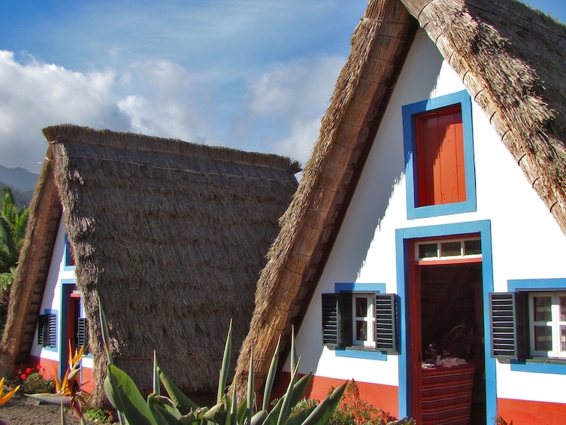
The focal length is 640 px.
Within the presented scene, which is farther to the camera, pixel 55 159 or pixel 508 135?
pixel 55 159

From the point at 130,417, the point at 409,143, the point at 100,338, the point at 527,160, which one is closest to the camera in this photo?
the point at 130,417

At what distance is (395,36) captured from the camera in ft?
24.1

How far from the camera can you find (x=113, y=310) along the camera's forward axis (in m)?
9.78

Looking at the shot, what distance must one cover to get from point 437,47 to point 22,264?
9723 millimetres

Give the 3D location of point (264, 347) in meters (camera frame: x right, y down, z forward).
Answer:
(-0.23, 1.69, 8.06)

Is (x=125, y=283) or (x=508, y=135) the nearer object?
(x=508, y=135)

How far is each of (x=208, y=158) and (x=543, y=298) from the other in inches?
321

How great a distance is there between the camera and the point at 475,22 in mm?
6426

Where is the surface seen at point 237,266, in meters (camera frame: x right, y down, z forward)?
(-0.81, 0.97, 11.57)

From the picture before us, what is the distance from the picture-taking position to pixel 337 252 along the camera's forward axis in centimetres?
810

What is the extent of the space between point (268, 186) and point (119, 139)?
10.3 ft

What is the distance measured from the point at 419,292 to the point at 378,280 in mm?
500

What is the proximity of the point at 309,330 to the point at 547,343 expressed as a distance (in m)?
3.14

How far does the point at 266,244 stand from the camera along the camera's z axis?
1232 centimetres

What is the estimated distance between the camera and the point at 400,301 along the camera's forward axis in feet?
24.0

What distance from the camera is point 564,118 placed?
591 cm

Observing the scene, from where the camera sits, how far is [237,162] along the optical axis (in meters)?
13.4

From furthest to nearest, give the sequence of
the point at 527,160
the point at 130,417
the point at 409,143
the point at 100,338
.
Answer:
1. the point at 100,338
2. the point at 409,143
3. the point at 527,160
4. the point at 130,417

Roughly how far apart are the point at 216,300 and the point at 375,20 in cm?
565

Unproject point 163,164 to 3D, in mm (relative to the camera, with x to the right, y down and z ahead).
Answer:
(-2248, -905, 12154)

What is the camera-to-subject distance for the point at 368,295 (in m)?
7.81

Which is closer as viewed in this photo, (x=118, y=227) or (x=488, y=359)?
(x=488, y=359)
